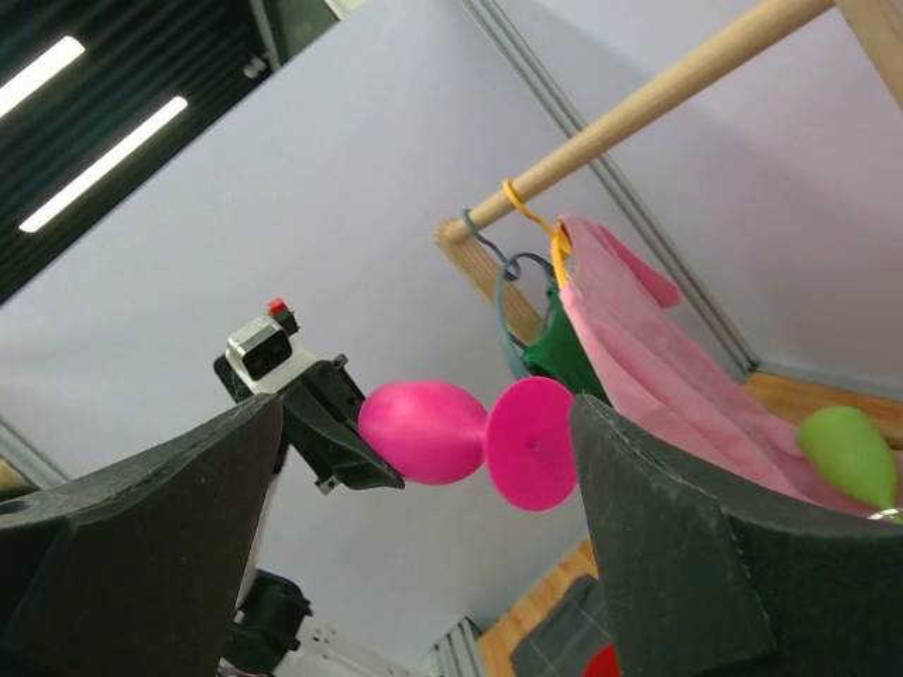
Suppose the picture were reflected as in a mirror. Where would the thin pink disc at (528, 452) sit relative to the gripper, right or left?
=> left
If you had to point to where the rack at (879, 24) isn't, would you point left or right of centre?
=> left
